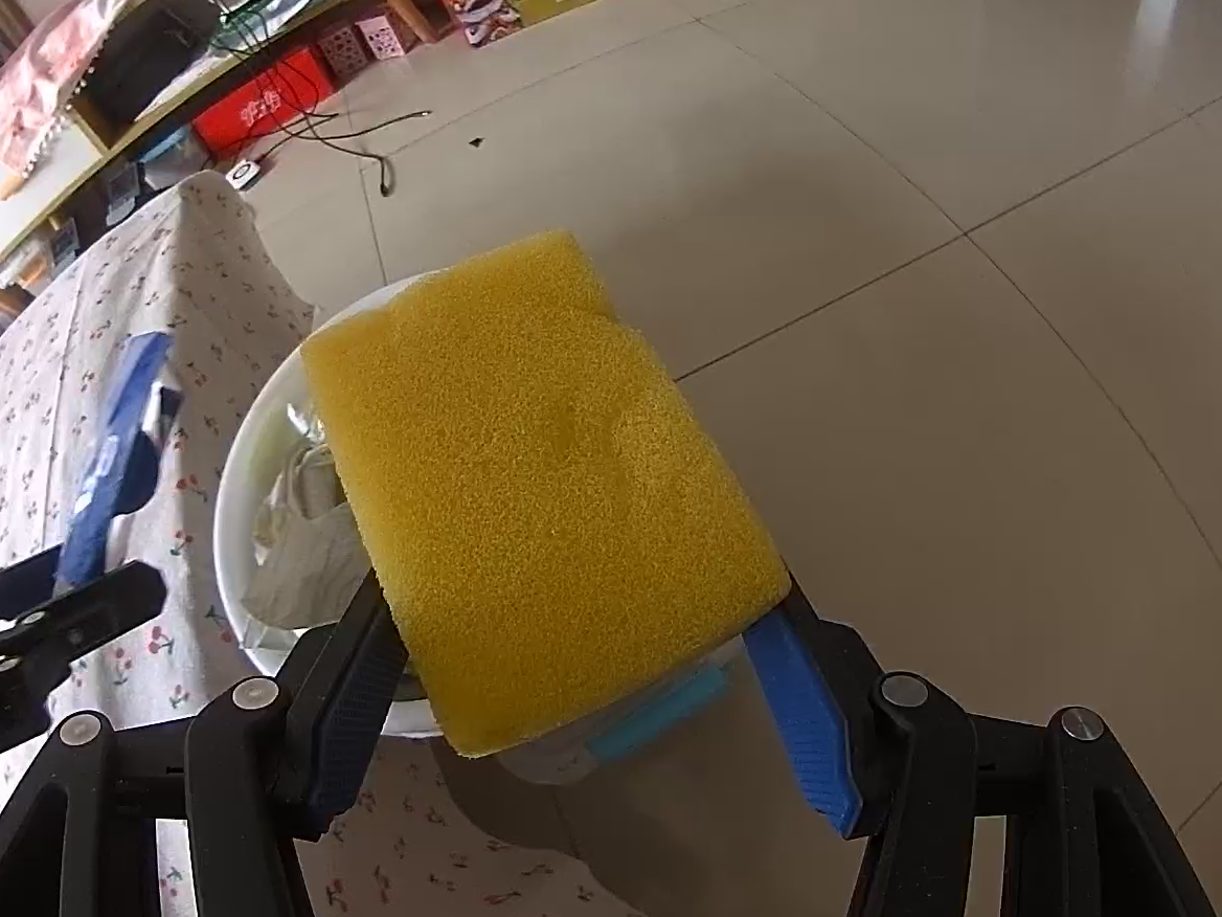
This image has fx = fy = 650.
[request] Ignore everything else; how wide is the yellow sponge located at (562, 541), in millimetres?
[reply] 58 mm
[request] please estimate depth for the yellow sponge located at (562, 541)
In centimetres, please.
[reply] 9.8 cm
